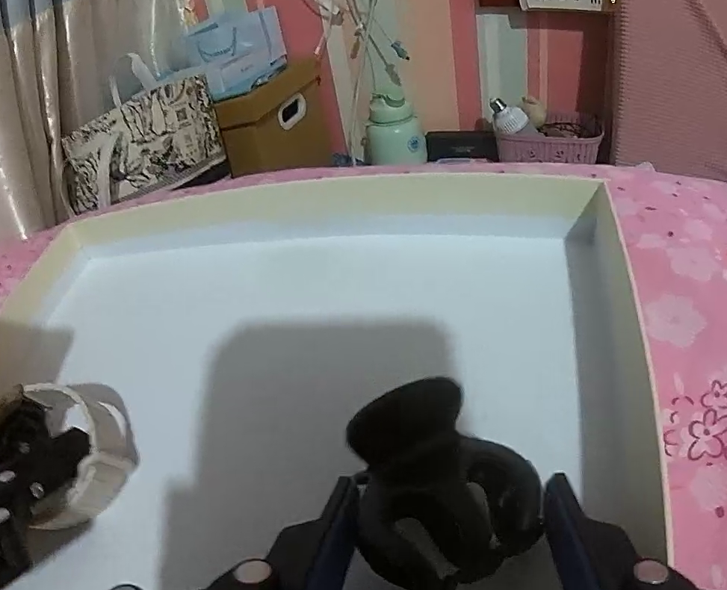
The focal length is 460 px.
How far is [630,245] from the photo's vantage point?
180 millimetres

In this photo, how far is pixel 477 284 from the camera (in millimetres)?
188

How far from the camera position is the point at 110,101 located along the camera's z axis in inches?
26.05

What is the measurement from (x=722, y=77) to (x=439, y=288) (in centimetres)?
71.3

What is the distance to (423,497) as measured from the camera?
0.095 meters

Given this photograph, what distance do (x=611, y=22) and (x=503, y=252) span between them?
2.203 feet

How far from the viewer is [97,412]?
154 millimetres

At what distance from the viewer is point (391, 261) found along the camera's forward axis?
0.210m

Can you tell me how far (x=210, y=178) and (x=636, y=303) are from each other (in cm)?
62.6

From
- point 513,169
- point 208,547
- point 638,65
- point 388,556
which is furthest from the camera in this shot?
point 638,65

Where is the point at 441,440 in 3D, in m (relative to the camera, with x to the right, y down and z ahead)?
(0.018, 0.035, 0.105)

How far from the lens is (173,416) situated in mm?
174

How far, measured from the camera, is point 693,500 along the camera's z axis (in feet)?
0.328

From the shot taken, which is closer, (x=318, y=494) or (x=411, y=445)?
(x=411, y=445)

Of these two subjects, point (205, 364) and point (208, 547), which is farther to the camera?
point (205, 364)

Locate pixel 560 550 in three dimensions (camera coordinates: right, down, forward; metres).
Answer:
(0.040, 0.053, 0.079)

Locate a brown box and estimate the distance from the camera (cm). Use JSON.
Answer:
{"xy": [276, 113], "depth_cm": 73.2}

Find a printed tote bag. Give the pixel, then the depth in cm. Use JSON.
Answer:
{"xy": [142, 136], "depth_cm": 55.1}

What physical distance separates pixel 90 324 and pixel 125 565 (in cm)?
14.9
